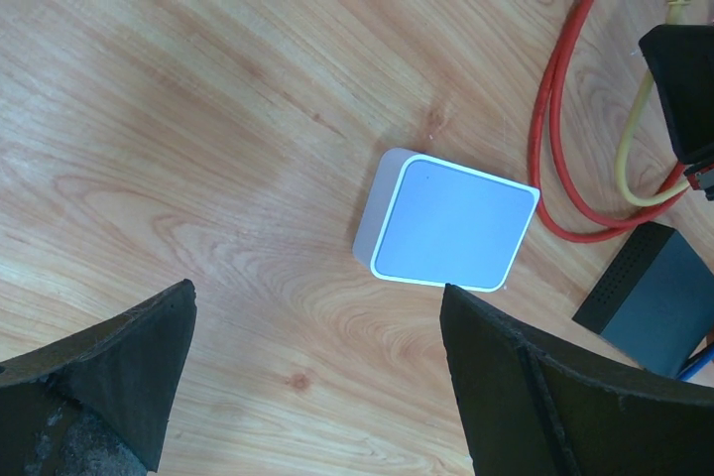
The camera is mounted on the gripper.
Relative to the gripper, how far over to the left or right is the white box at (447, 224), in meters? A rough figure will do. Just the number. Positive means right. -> +0.07
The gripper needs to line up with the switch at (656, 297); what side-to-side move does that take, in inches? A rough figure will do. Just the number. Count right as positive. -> +11
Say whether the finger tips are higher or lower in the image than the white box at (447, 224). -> Lower.
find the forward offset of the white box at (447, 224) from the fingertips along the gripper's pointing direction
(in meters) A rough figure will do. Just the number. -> 0.08
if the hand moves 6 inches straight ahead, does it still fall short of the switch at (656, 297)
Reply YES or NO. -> NO.
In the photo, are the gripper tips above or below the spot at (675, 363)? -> Above.
